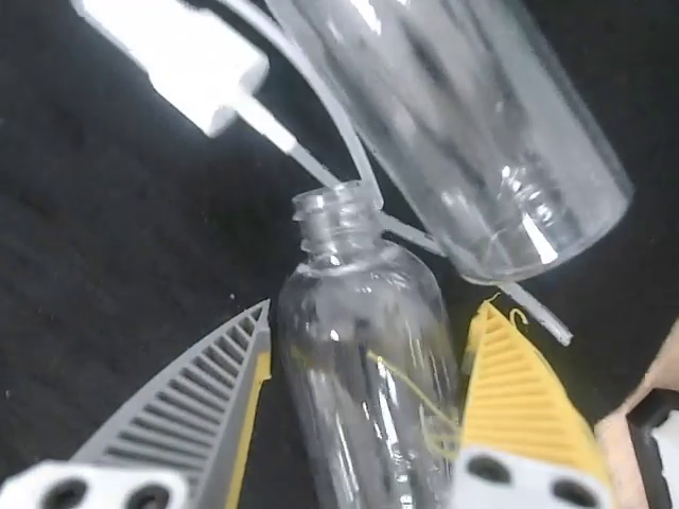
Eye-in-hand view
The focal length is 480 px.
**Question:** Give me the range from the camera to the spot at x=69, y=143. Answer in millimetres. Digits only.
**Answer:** 137

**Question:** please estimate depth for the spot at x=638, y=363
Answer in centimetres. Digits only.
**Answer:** 14.5

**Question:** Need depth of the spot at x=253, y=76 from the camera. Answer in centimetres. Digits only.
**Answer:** 12.2

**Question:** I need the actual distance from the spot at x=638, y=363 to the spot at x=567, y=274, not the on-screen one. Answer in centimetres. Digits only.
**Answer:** 3.7

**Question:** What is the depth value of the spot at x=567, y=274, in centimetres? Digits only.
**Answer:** 13.9

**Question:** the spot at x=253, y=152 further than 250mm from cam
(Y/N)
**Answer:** N.

